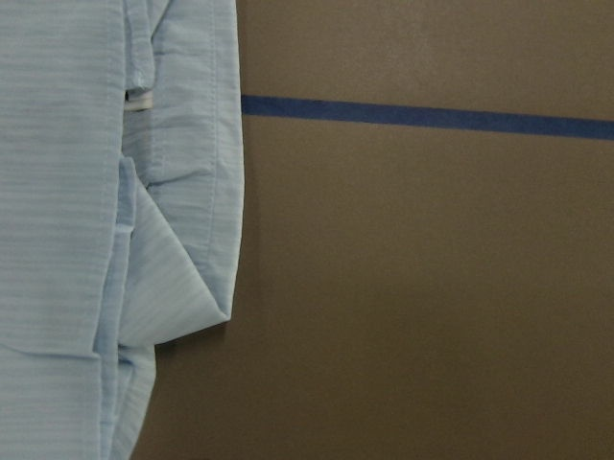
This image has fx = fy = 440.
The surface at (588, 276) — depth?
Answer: approximately 0.206 metres
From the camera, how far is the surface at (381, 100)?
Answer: approximately 0.211 metres
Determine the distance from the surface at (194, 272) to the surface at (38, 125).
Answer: approximately 0.099 metres
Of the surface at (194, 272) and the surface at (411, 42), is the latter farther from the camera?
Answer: yes
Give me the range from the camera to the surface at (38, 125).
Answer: approximately 0.200 metres
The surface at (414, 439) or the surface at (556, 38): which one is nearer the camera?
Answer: the surface at (414, 439)
